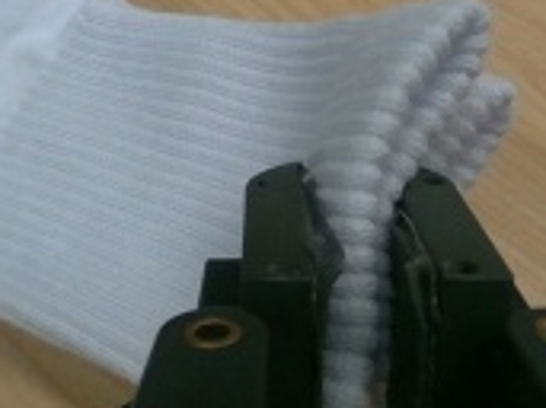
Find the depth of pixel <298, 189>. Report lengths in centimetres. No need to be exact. 10 cm.
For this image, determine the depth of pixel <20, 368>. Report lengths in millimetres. 171 mm.
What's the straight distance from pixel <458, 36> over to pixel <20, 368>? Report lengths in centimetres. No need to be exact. 13 cm.
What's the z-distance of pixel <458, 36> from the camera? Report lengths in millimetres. 120 mm.
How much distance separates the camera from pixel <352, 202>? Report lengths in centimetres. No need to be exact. 10 cm.
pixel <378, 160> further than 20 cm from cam No.
